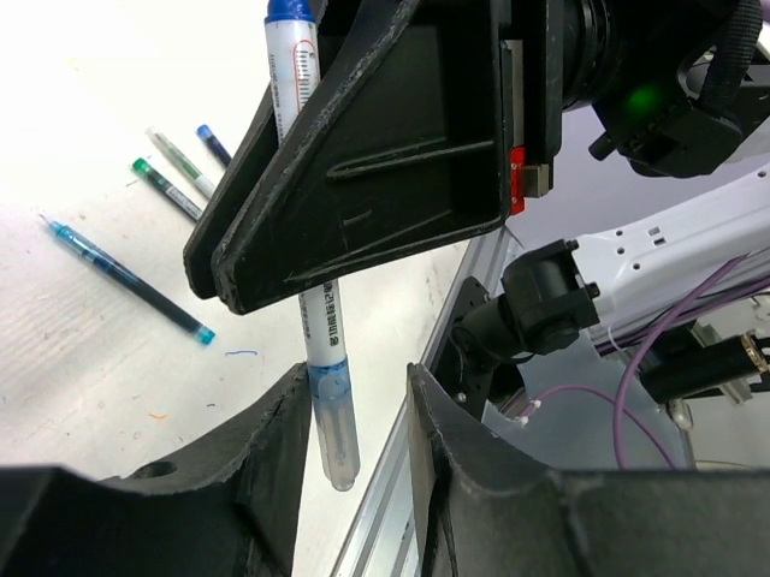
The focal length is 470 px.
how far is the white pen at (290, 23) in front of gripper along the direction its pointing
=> 3.4 cm
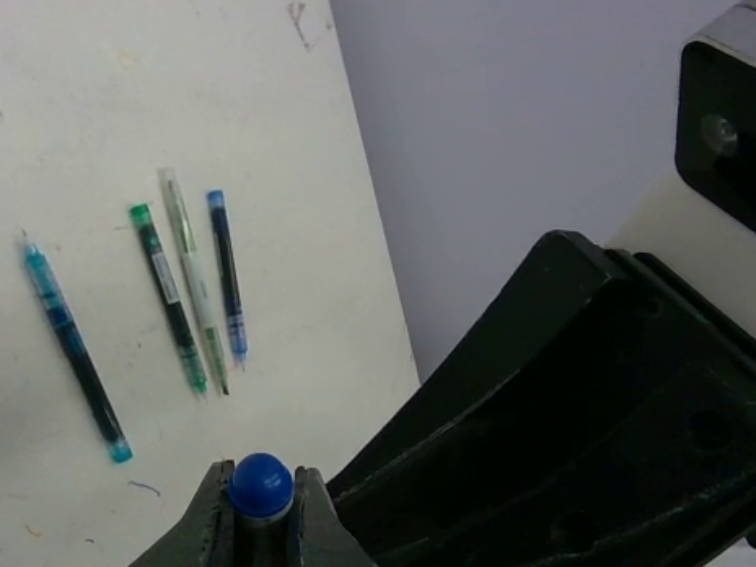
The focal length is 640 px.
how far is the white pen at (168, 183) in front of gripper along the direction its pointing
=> 26.6 cm
